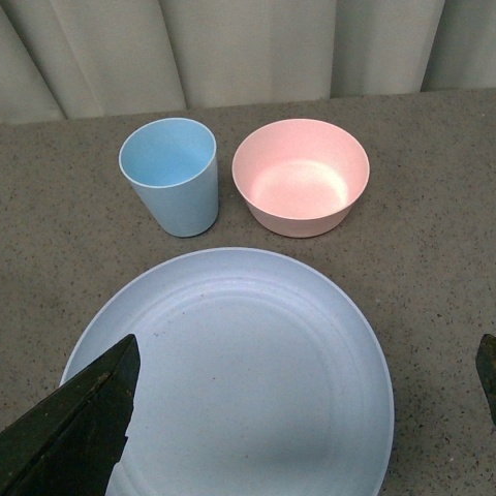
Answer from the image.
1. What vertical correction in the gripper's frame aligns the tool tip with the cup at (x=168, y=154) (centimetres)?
down by 3.4
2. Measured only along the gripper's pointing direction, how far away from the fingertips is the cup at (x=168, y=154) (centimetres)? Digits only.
27.4
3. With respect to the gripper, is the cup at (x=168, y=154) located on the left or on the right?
left
